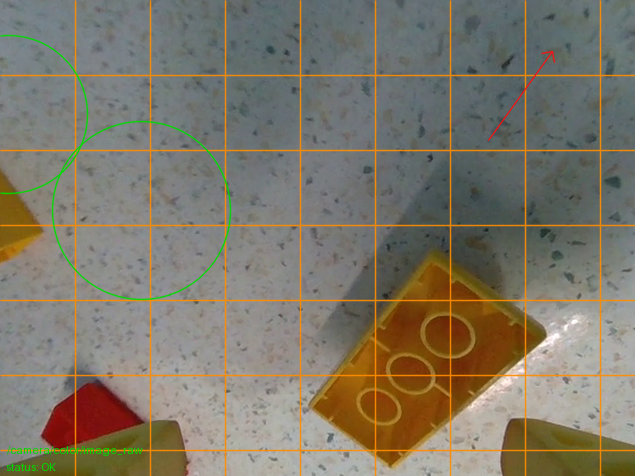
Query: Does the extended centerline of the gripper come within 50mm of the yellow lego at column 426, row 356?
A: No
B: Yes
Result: B: Yes
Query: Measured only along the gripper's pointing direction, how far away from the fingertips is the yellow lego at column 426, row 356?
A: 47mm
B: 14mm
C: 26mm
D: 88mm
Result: C: 26mm
